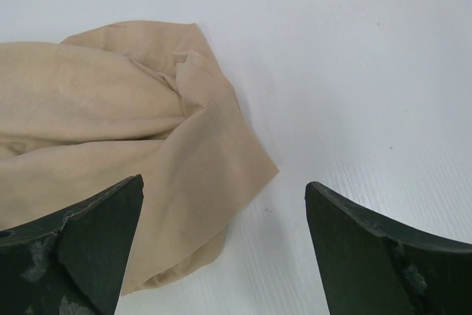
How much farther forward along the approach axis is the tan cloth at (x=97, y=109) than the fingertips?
12.4 cm

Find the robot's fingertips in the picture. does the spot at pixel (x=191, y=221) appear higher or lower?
lower

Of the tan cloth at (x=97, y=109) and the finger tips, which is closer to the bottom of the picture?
the finger tips

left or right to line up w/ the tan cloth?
left

